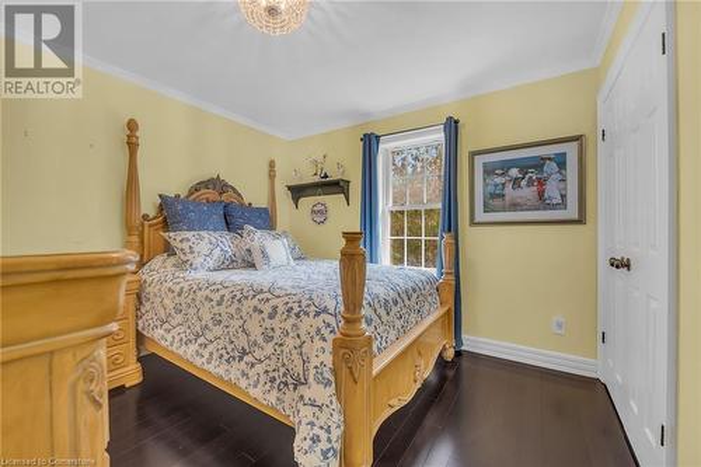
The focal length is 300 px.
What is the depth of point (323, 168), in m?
3.770
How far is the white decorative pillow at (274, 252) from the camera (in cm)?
254.4
